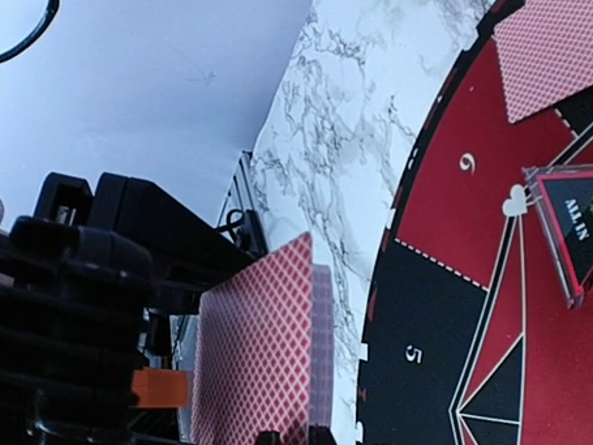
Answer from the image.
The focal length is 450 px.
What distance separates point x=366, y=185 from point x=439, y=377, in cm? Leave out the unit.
15.8

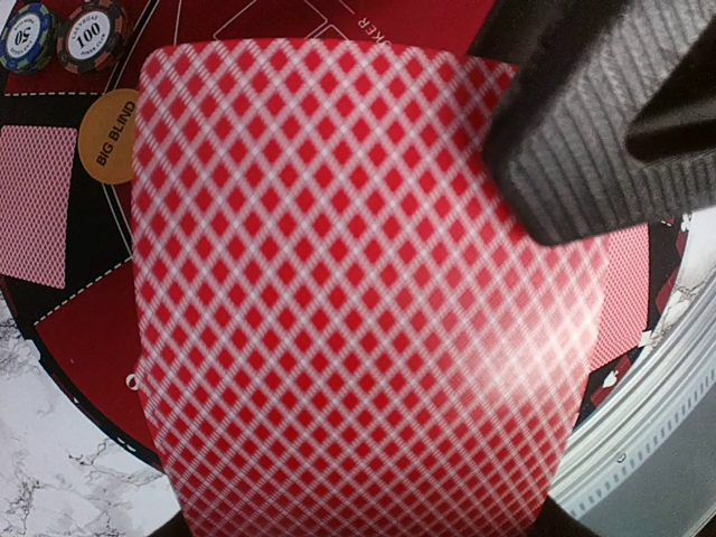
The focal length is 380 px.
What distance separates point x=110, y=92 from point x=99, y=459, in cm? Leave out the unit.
23.0

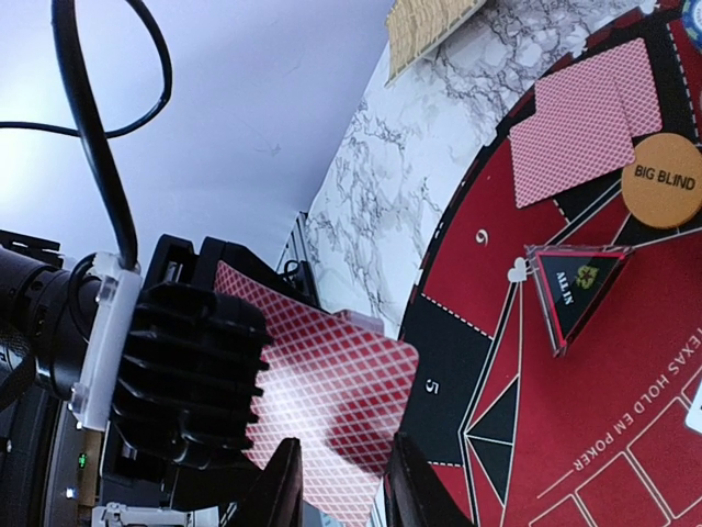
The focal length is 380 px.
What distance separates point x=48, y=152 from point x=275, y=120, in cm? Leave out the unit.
39.5

